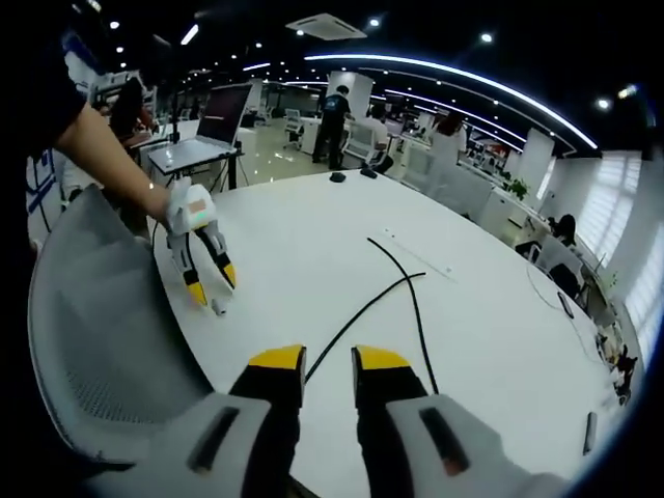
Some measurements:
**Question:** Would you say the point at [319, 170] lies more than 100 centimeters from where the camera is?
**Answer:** yes

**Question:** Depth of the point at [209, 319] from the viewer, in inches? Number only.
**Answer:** 12.3

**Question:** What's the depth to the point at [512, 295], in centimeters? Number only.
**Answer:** 51.7

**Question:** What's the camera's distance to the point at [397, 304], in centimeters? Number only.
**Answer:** 42.4

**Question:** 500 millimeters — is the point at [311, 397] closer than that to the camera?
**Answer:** yes

